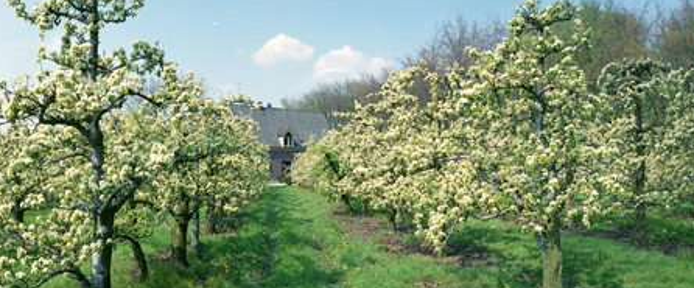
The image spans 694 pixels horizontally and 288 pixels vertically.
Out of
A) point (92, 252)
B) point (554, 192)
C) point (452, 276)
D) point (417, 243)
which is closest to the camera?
point (92, 252)

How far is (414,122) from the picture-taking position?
18663 millimetres

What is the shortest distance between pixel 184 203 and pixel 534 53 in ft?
37.9

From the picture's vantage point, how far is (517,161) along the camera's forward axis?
1255cm

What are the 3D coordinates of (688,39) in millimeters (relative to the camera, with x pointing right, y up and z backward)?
(23209, 6989, -34562)

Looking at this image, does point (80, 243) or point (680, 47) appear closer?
point (80, 243)

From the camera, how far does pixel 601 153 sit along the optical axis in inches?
436

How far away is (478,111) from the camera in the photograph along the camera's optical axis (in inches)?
482

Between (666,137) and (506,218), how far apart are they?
9737mm

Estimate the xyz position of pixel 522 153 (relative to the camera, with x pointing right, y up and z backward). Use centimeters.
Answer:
(432, -28, -1196)

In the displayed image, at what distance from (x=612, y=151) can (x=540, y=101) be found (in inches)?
89.2

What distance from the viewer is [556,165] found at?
12301mm

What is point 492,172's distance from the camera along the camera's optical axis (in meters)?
12.7

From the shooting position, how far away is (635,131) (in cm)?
2222

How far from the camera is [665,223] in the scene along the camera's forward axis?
84.0 feet

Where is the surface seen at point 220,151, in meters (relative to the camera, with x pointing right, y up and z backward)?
(-3.10, -0.20, -10.71)

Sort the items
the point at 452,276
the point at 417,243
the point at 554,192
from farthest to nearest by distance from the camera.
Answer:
the point at 417,243
the point at 452,276
the point at 554,192

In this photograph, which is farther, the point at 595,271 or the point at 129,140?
the point at 595,271

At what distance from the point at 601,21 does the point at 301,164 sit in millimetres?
36765

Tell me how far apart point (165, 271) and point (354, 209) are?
21401 mm

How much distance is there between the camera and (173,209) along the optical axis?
15.4 metres

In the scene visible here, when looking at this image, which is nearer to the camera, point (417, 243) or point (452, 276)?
point (452, 276)

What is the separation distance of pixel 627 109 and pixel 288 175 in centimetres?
5339
